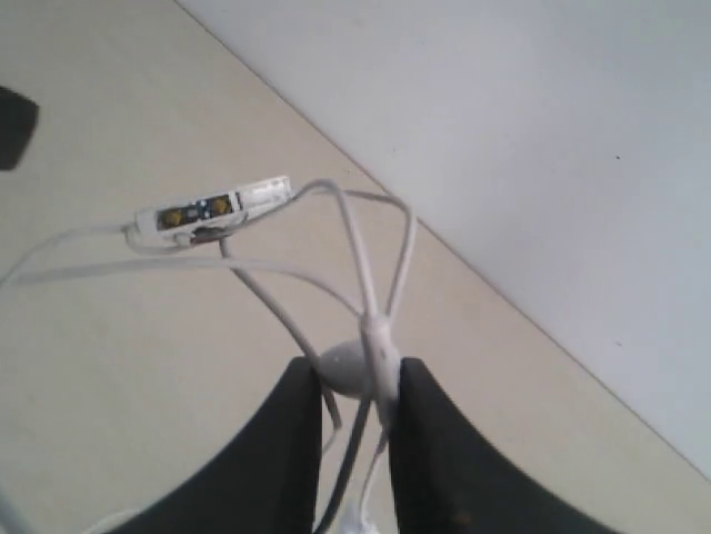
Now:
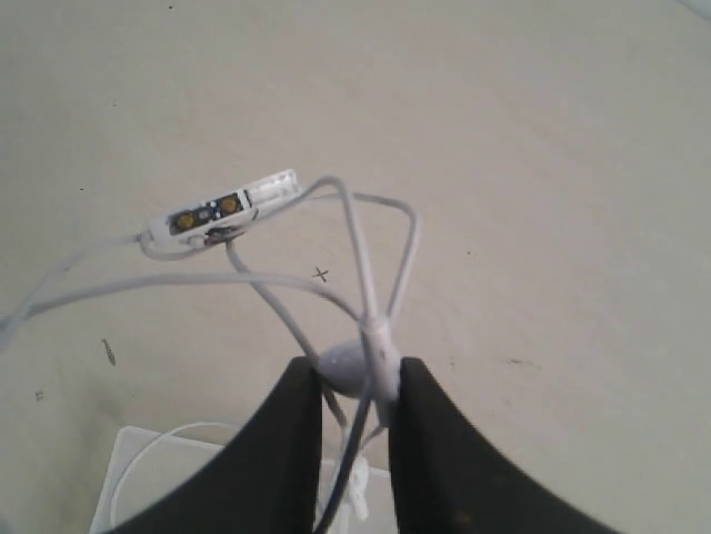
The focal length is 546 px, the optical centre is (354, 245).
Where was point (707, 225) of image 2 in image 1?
hidden
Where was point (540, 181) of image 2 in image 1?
hidden
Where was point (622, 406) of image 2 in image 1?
out of view
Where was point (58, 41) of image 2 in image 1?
out of view
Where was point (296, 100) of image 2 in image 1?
[35, 335]
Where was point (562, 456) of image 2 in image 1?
out of view
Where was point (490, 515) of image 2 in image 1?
on the gripper
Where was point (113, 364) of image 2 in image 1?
out of view
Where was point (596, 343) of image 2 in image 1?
out of view
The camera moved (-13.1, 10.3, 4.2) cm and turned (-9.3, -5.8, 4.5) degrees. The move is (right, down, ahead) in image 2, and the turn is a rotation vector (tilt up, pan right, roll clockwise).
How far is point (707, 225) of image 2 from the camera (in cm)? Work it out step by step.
In image 1: hidden, so can't triangulate
Depth by eye ≈ 33.2 cm
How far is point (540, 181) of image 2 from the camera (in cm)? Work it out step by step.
In image 1: hidden, so can't triangulate
Depth by eye ≈ 33.4 cm
